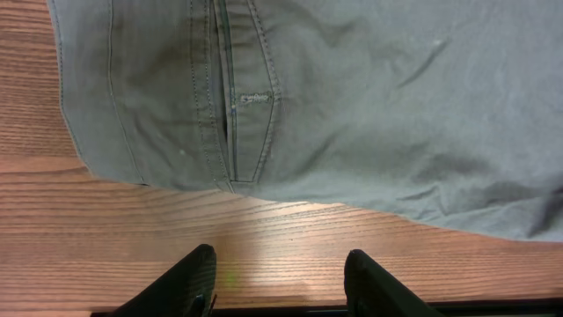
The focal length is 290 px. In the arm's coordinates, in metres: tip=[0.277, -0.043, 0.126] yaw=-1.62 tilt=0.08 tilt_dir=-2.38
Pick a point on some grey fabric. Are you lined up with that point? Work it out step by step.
Grey fabric: at (368, 104)
Going straight down, the gripper lands at: (271, 115)
Gap right in the image ≈ 0.073 m
Gap up in the image ≈ 0.008 m
Image right, in the arm's axes = (cos(yaw), sin(yaw)) = (cos(-1.62), sin(-1.62)) = (-0.049, -0.999)
Image up, in the arm's axes = (-sin(yaw), cos(yaw)) = (0.999, -0.049)
Move = gap right · image right + gap up · image up = 0.073 · (-0.049, -0.999) + 0.008 · (0.999, -0.049) = (0.004, -0.073) m
New position = tip + move = (0.277, -0.043) + (0.004, -0.073) = (0.281, -0.116) m
Length of the move = √(0.004² + (-0.073)²) = 0.073 m
Lined up (within 0.02 m)? 0.073 ≥ 0.02, so no
